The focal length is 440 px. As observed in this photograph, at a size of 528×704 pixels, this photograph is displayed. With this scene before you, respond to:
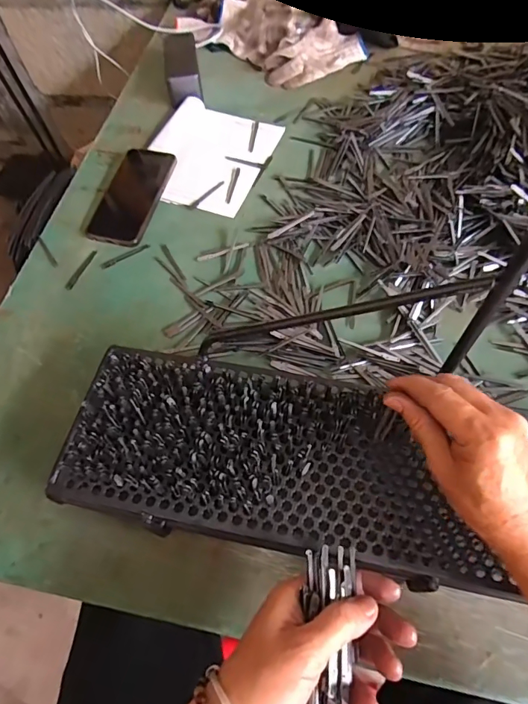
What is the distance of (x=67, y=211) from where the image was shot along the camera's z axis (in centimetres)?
61.0

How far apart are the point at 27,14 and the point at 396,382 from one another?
4.227 feet

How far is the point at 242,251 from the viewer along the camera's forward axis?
55.7 cm

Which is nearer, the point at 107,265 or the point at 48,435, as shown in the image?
the point at 48,435

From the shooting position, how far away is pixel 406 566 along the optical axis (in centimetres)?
31.3

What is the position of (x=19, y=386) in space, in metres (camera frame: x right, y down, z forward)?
(-0.269, 0.038, 0.482)

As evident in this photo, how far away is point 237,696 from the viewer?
239 mm

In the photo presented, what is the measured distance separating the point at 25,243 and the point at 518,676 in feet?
2.25

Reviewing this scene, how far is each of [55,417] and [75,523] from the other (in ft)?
0.38

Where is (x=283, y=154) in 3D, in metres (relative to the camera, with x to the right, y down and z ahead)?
(0.029, -0.291, 0.647)

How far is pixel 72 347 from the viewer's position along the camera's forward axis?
501 mm

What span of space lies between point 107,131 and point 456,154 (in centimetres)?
52.0

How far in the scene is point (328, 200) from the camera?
590 millimetres

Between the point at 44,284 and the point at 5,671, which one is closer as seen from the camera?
the point at 44,284

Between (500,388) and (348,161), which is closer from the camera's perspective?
(500,388)

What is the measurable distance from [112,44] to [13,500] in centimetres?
108.3

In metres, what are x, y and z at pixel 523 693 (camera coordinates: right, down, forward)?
(0.195, 0.257, 0.329)

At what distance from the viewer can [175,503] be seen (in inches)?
13.61

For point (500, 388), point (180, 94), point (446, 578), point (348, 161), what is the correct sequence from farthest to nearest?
point (180, 94) → point (348, 161) → point (500, 388) → point (446, 578)

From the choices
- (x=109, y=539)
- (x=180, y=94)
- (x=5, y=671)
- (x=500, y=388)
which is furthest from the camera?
(x=5, y=671)

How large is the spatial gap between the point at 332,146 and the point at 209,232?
230mm

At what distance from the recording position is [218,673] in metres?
0.26

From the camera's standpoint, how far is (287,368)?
1.546 ft
